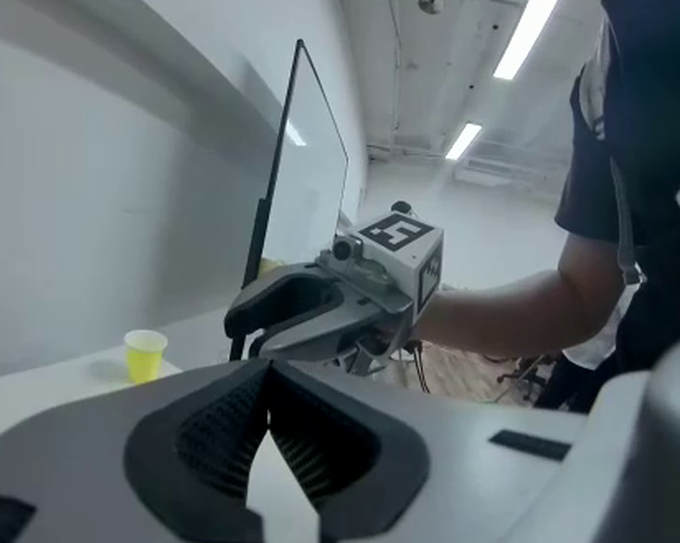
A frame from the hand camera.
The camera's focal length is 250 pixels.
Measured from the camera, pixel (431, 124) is 3.742 metres away.
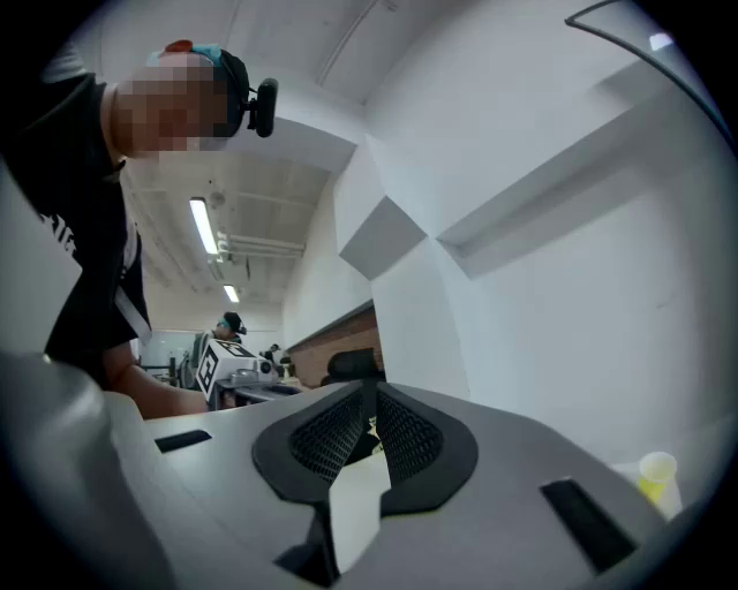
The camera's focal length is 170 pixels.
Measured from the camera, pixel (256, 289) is 3.787 metres away.
